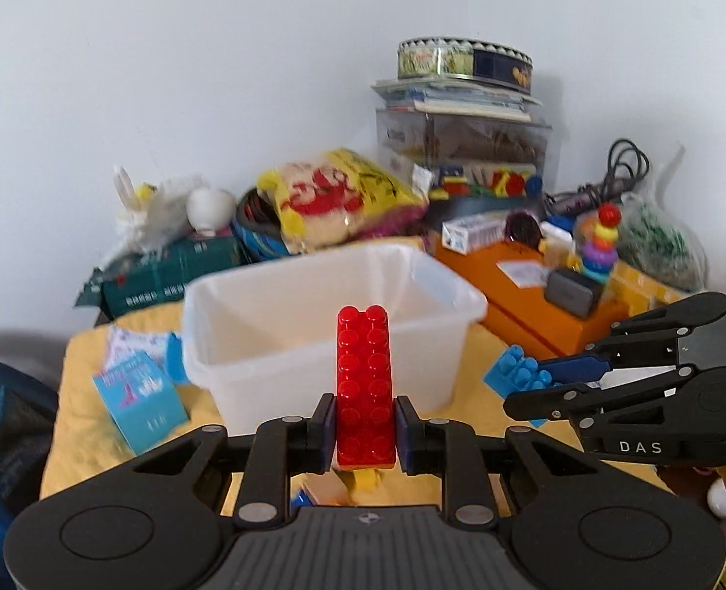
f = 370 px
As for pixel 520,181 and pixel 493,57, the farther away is pixel 520,181.
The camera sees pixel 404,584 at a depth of 0.040 metres.
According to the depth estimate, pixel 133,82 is 0.530 metres from the camera.
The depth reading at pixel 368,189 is 0.604 metres.
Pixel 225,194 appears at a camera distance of 0.645 metres.
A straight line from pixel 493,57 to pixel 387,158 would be 0.328 metres long.
